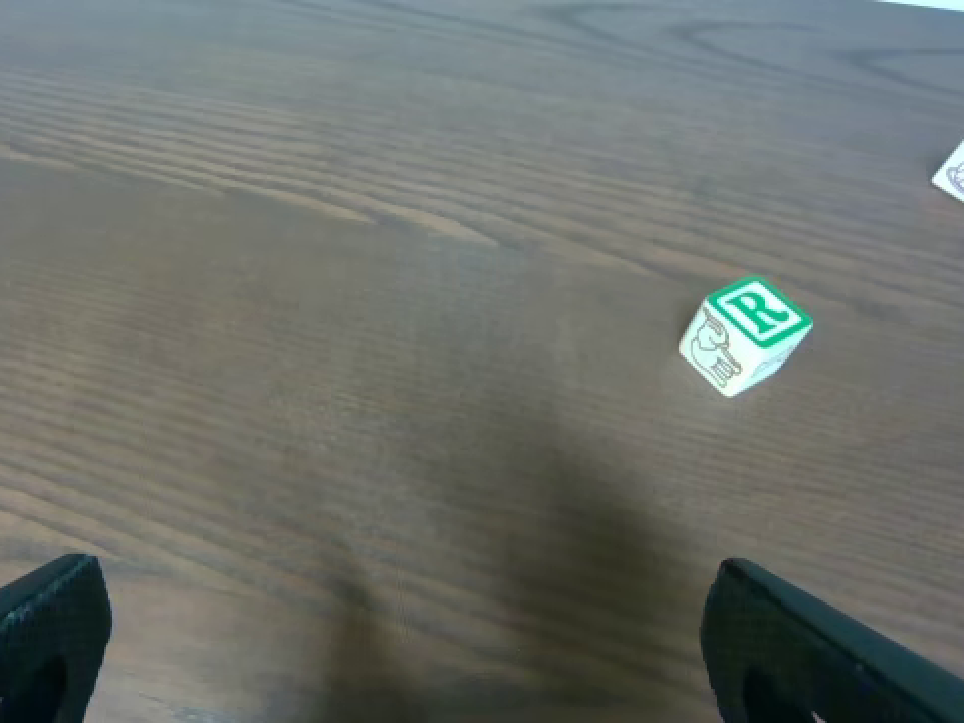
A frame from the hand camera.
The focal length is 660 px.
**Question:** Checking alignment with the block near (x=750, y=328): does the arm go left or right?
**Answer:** I'm going with right.

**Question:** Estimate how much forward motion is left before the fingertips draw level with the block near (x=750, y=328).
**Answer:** Around 149 mm forward.

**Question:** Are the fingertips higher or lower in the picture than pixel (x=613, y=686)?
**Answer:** The fingertips are higher in the picture.

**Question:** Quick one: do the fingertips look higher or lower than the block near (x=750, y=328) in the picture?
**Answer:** The fingertips are lower in the picture.

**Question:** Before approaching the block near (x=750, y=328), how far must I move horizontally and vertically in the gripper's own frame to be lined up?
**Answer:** The gripper should go 128 mm right and 21 mm down.

